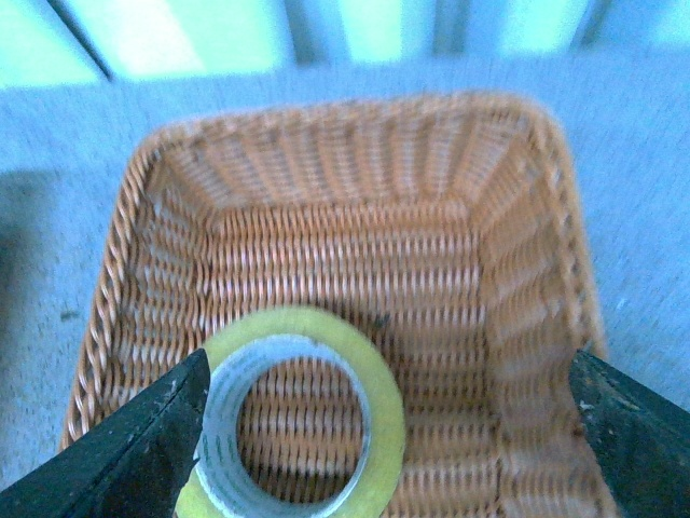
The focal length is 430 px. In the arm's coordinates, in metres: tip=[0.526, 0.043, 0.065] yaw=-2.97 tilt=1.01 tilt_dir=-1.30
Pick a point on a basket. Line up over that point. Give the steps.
Basket: at (417, 218)
Going straight down, the gripper lands at: (395, 417)
Gap right in the picture ≈ 0.017 m
Gap up in the picture ≈ 0.126 m
Picture right, in the arm's axes = (cos(yaw), sin(yaw)) = (cos(-2.97), sin(-2.97)) = (-0.985, -0.171)
Picture up, in the arm's axes = (-sin(yaw), cos(yaw)) = (0.171, -0.985)
Move = gap right · picture right + gap up · picture up = 0.017 · (-0.985, -0.171) + 0.126 · (0.171, -0.985) = (0.005, -0.127) m
Goal = tip + move = (0.526, 0.043) + (0.005, -0.127) = (0.531, -0.084) m
Distance to move = √(0.005² + (-0.127)²) = 0.127 m
Lined up before the move (within 0.02 m)? 0.127 ≥ 0.02, so no
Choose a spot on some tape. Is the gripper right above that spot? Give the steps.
Tape: at (270, 337)
Going straight down, the gripper lands at: (395, 417)
Gap right in the picture ≈ -0.058 m
Gap up in the picture ≈ 0.035 m
Picture right, in the arm's axes = (cos(yaw), sin(yaw)) = (cos(-2.97), sin(-2.97)) = (-0.985, -0.171)
Picture up, in the arm's axes = (-sin(yaw), cos(yaw)) = (0.171, -0.985)
Move = gap right · picture right + gap up · picture up = -0.058 · (-0.985, -0.171) + 0.035 · (0.171, -0.985) = (0.063, -0.025) m
Goal = tip + move = (0.526, 0.043) + (0.063, -0.025) = (0.589, 0.018) m
Distance to move = √(0.063² + (-0.025)²) = 0.068 m
Lined up (within 0.02 m)? 0.068 ≥ 0.02, so no
